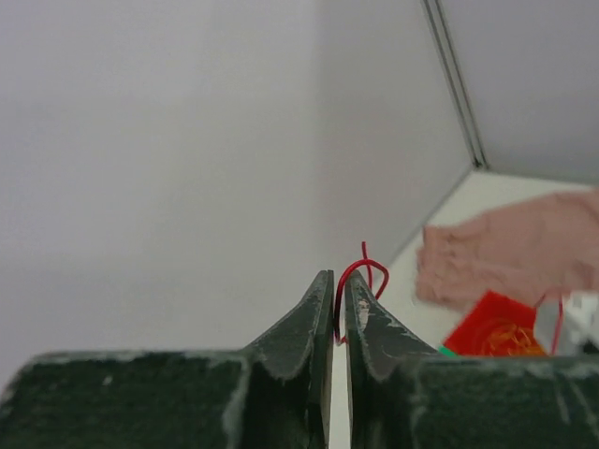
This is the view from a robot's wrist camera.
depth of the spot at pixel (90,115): 22.2 inches.
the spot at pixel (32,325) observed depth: 22.4 inches.
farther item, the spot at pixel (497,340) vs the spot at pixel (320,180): The spot at pixel (320,180).
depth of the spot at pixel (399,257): 34.8 inches.
